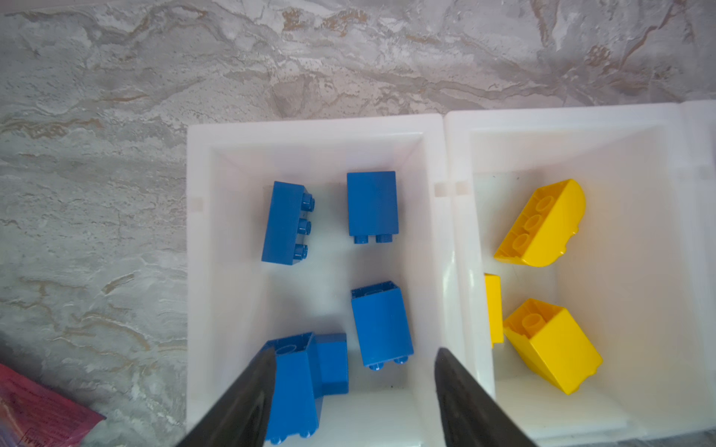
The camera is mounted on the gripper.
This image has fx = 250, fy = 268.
[request] In the tool frame, what's the up-or-down component of the offset to the blue lego near [371, 187] from the tool axis? Use a full sentence.
[reply] In the tool frame, the up-or-down offset from the tool line to the blue lego near [371, 187] is 3.3 cm up.
[request] Would the hand remain short of the blue brick near [376, 301] following a 10 cm forward move along its axis? Reply YES or NO.
[reply] NO
[request] Across and up/down, how far is the yellow lego near [533, 246] from where the TCP is pointing? Use a full sentence.
[reply] Pointing the fingers straight at the yellow lego near [533, 246] calls for a shift of 11.5 cm right and 0.1 cm up.
[request] Estimate how far the blue brick near [376, 301] sits to the left or right of the gripper tips. Use a full sentence.
[reply] The off-center distance of the blue brick near [376, 301] from the gripper centerline is 1.3 cm right.
[request] The blue lego near [371, 187] sideways from the fingers: how far? Use a full sentence.
[reply] I need to move sideways to line up with the blue lego near [371, 187], and the move is 1.0 cm right.
[request] What is the forward (approach-axis) distance from the jaw tips to the blue lego near [371, 187]? Use a full sentence.
[reply] To be level with the blue lego near [371, 187], the gripper must still advance 9.0 cm.
